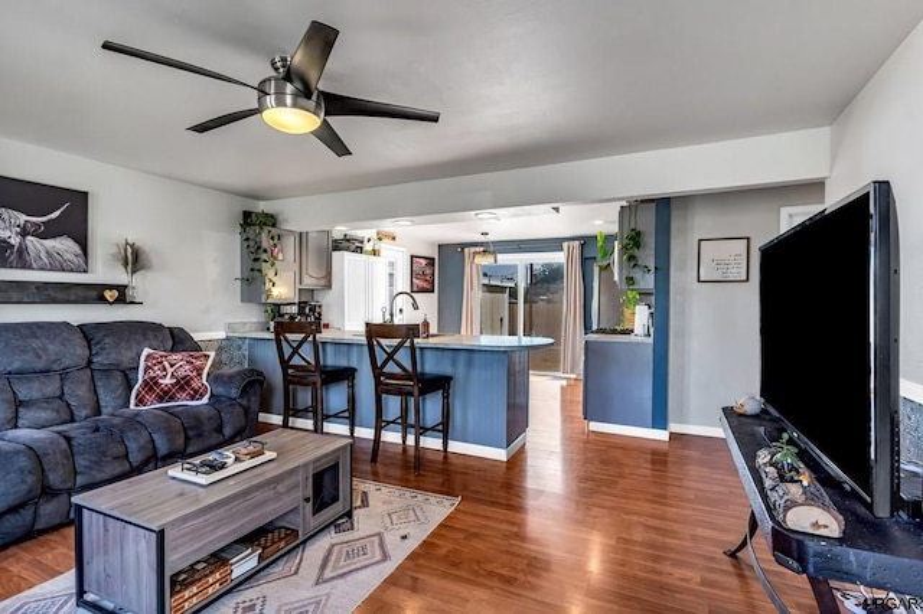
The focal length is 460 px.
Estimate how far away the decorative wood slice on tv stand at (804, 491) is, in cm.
116.2
